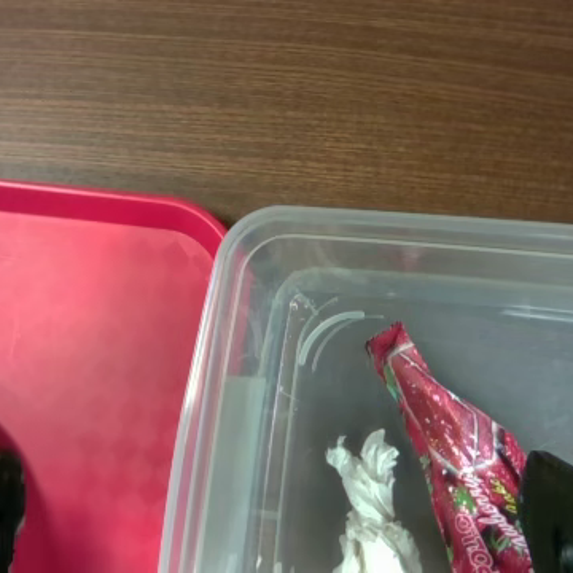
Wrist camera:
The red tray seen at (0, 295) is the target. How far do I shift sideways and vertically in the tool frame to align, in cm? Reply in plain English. To center the red tray seen at (0, 295) on the tool axis, the gripper moves 14 cm to the left and 5 cm down.
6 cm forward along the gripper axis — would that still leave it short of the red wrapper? yep
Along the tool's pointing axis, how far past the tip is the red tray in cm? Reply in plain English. Measured along the approach axis, the fingertips are short of the red tray by 17 cm.
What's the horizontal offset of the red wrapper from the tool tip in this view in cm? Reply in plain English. To be in line with the red wrapper, the fingertips should slide 8 cm to the right.
